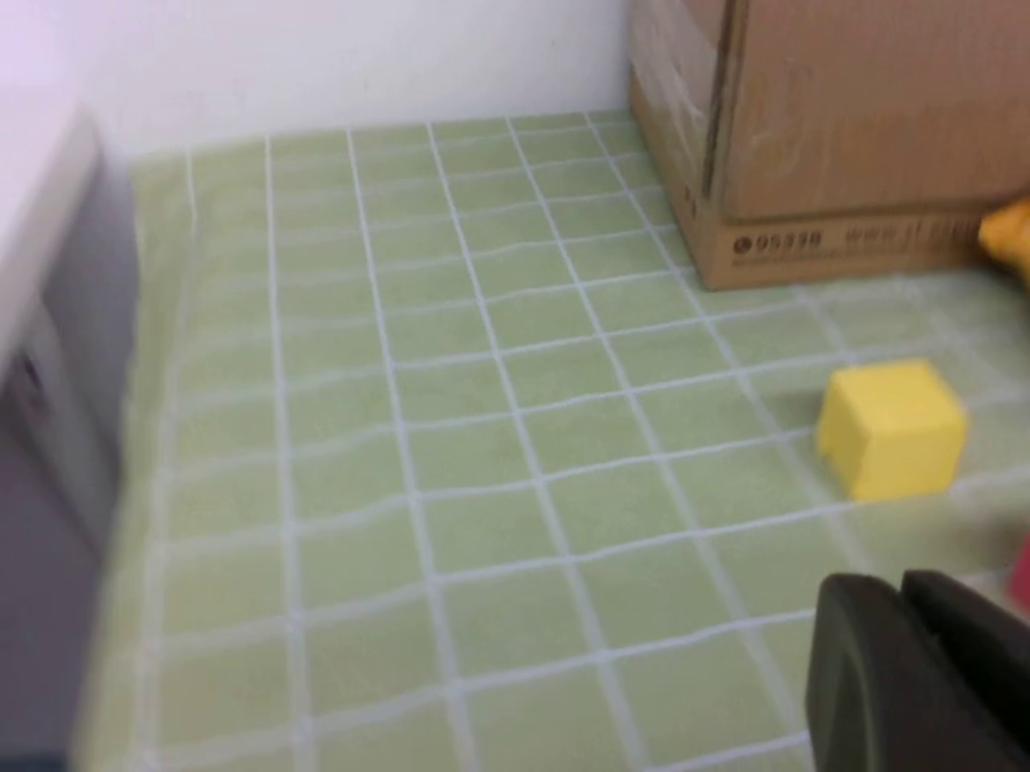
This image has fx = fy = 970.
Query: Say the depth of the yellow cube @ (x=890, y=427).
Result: 348 mm
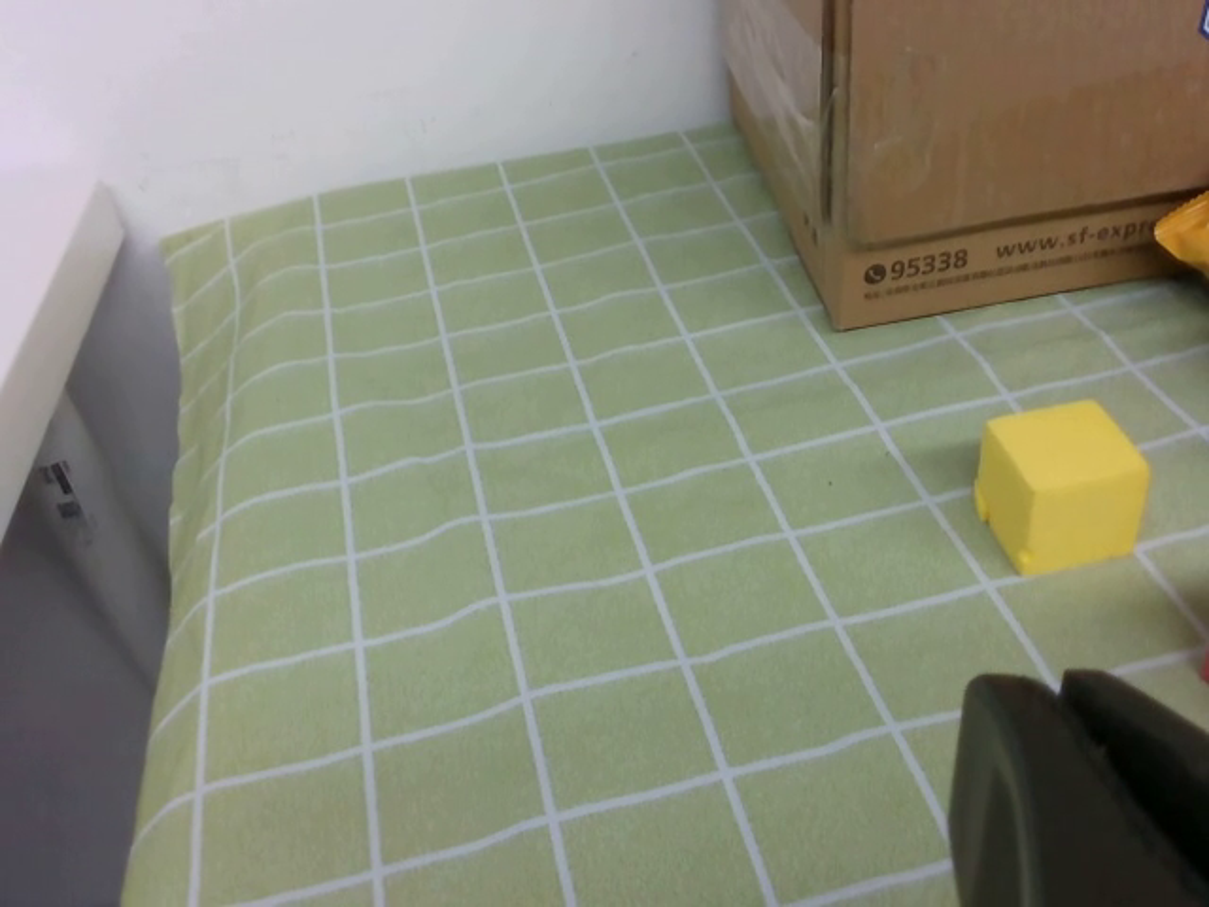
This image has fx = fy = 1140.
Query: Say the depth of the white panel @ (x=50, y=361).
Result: 524 mm
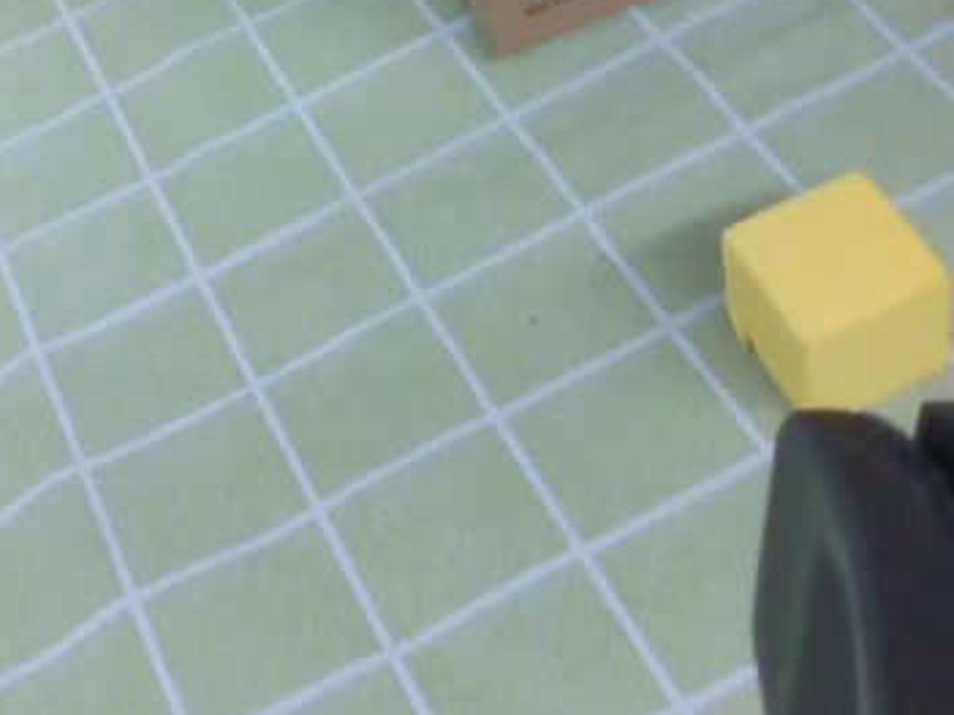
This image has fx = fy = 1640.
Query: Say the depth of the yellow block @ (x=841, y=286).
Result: 372 mm
